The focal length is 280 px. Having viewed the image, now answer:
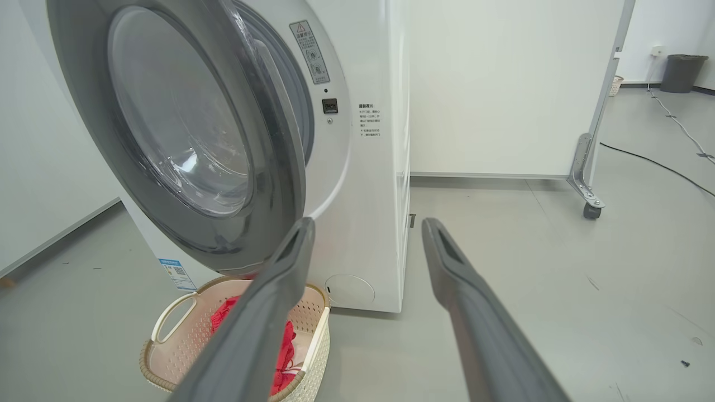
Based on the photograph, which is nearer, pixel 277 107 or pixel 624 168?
pixel 277 107

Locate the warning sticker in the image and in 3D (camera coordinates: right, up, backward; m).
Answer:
[309, 44], at (-0.063, 0.229, -0.361)

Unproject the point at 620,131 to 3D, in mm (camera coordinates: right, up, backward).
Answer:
(1437, 473, -1449)

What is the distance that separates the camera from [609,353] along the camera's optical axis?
503mm

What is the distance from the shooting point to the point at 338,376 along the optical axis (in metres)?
0.52

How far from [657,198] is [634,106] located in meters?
1.44

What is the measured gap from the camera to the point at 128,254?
912 millimetres

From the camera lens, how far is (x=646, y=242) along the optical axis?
29.18 inches

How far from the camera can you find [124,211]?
1.18 metres

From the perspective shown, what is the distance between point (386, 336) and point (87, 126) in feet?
2.19

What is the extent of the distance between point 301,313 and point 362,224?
24.4 cm

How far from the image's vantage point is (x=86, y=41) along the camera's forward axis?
373mm

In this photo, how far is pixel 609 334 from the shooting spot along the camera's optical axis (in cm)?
53.6

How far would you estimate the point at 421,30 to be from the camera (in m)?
0.79

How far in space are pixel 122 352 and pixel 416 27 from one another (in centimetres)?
111.8

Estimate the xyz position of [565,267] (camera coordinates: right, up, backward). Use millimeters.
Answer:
(537, -126, -699)

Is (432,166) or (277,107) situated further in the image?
(432,166)
